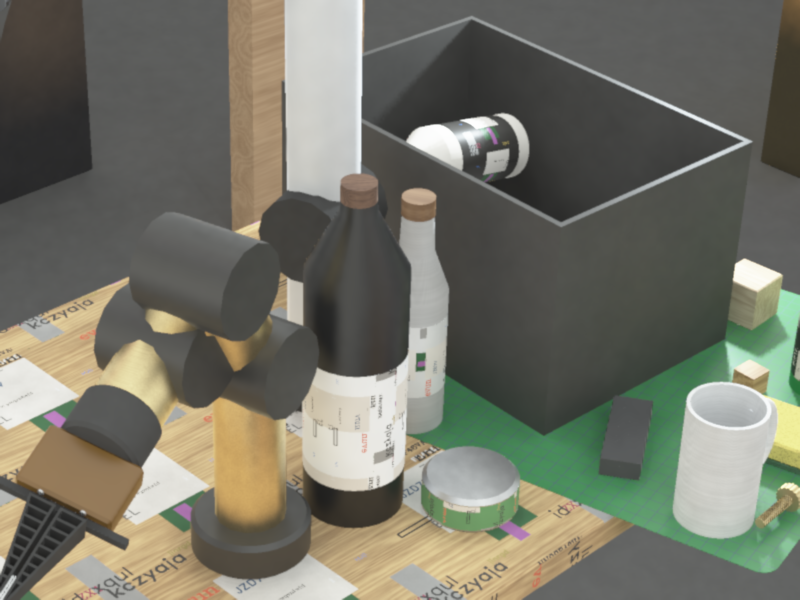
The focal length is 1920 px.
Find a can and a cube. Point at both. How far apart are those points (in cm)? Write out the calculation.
Can: at (470, 489), depth ≈ 163.2 cm
Cube: at (751, 376), depth ≈ 181.3 cm
Offset across the image ≈ 28.7 cm
Depth offset = 181.3 - 163.2 = 18.1 cm
Straight-line distance = sqrt(offset across the image^2 + depth offset^2) = sqrt(28.7^2 + 18.1^2) = 33.9 cm
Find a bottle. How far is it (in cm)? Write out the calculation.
Position in the image: (356, 363)
Edge pixels: (319, 350), (408, 350)
Size in the image = 408 - 319 = 89 px
Real size ≈ 7.5 cm
Distance = focal length * real size / size in the image = 1920 * 7.5 / 89 = 161.8 cm
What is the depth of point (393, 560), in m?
1.603
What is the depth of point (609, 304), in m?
1.747
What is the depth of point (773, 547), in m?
1.632
